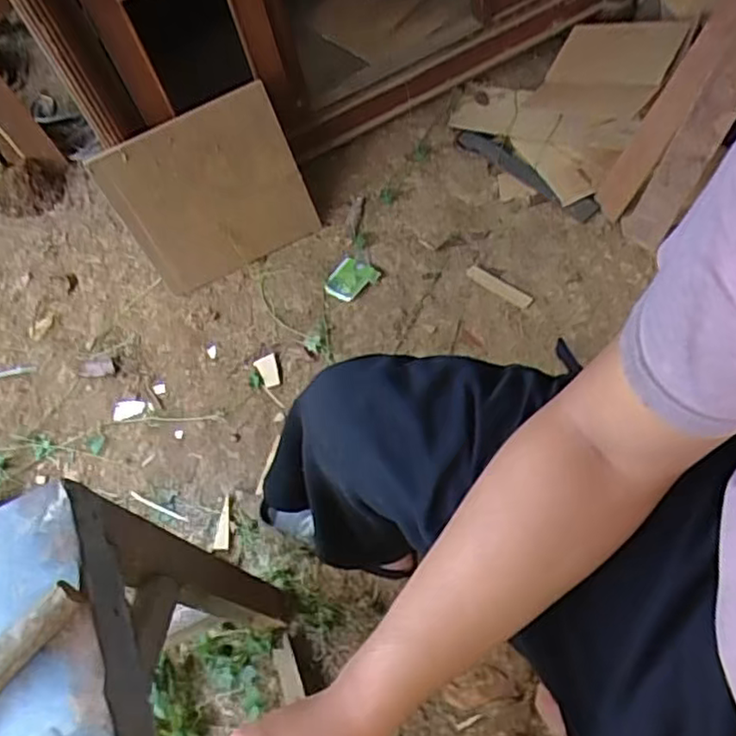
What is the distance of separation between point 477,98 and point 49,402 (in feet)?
3.50

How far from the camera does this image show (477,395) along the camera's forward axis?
21.50 inches

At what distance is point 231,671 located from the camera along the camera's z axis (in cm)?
100.0

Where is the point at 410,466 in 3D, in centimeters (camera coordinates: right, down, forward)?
(3.4, 8.0, 54.2)

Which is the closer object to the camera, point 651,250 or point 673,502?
point 673,502

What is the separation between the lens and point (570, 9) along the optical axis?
1484mm

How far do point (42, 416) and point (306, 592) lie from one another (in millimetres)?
597

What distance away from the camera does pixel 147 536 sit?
68.3 cm

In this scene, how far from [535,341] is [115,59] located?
0.80 m

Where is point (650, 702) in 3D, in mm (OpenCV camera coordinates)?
(183, 217, 435)

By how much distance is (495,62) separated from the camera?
1438 millimetres

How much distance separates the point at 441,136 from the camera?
1.42 meters

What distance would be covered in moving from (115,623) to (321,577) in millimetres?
526

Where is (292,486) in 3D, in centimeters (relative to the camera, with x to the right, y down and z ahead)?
(-9.1, 14.3, 80.8)

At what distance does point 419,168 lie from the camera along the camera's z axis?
1358 millimetres

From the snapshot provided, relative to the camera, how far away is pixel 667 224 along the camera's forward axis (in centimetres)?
120.2

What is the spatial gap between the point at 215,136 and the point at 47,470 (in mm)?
650

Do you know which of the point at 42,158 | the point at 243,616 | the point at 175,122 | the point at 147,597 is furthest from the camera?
the point at 42,158

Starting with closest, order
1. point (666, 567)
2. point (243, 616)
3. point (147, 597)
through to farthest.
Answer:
point (666, 567), point (147, 597), point (243, 616)

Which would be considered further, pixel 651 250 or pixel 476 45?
pixel 476 45

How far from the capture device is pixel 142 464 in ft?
3.82

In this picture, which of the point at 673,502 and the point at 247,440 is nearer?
the point at 673,502

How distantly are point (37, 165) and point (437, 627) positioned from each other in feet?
4.31
